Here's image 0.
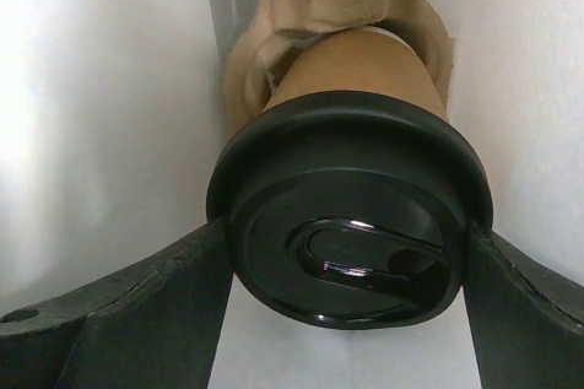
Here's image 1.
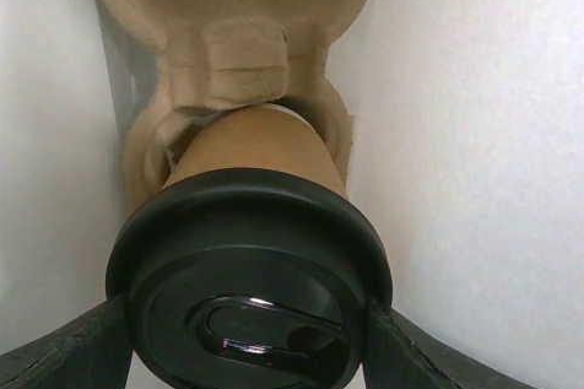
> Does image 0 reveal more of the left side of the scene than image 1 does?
yes
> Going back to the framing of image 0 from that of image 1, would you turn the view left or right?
left
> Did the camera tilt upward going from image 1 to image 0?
no
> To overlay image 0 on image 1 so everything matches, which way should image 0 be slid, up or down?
down
